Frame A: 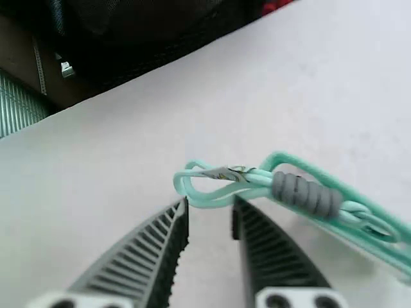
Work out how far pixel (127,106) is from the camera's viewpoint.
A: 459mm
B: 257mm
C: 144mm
A

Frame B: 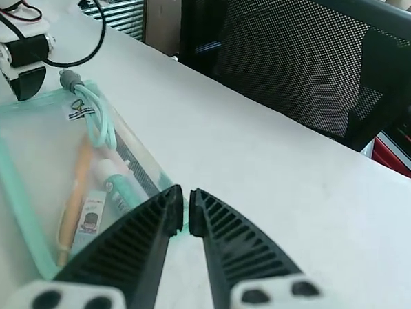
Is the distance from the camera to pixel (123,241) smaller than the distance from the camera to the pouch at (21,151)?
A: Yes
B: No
A

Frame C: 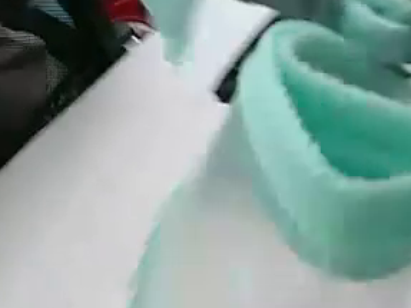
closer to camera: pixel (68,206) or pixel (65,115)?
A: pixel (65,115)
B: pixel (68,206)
B

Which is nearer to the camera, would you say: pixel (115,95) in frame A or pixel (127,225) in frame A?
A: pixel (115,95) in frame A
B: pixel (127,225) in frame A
B

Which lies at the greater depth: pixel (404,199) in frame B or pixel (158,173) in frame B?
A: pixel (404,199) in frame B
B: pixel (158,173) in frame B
A

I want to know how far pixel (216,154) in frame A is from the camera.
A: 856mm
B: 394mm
B

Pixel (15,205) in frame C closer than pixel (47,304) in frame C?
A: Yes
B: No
B

